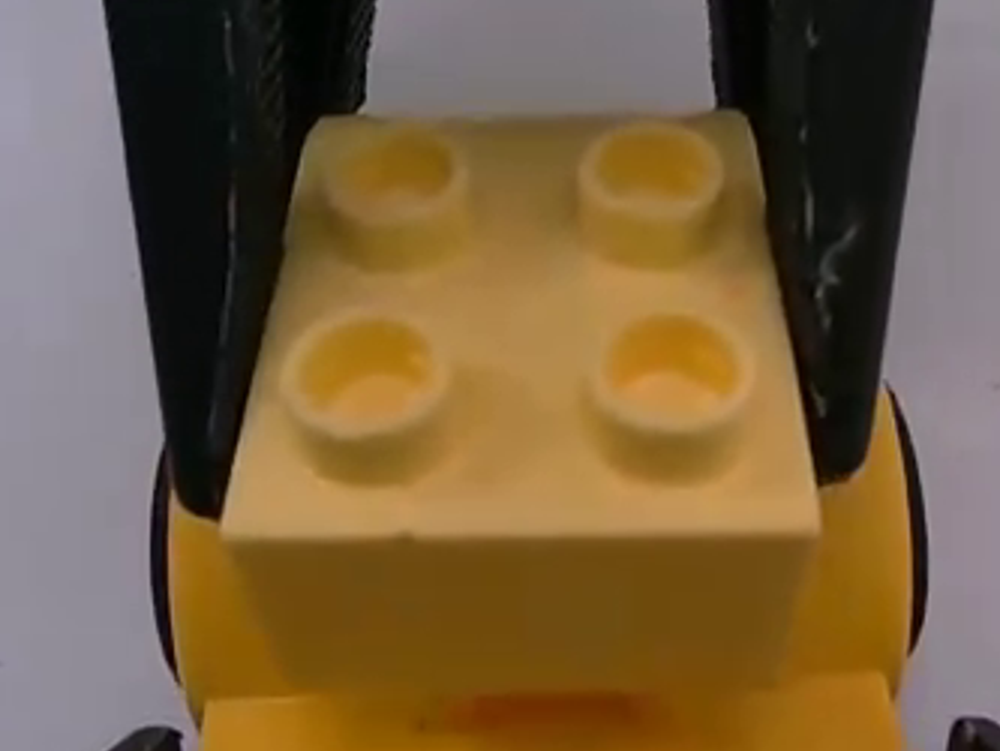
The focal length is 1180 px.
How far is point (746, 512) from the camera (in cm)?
6.5
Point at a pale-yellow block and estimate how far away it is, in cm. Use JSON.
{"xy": [521, 473], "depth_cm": 6.7}
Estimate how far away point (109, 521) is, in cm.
12.3
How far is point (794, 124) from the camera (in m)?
0.070
